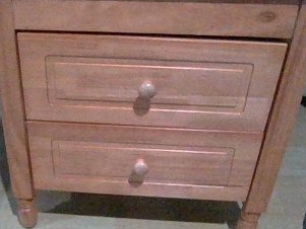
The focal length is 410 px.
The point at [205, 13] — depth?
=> 51.5 cm
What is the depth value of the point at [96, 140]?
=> 60.5 cm
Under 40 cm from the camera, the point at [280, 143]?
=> No
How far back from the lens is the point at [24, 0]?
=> 49.4 cm
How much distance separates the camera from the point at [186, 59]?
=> 54.6 cm
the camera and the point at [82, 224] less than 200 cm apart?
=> Yes
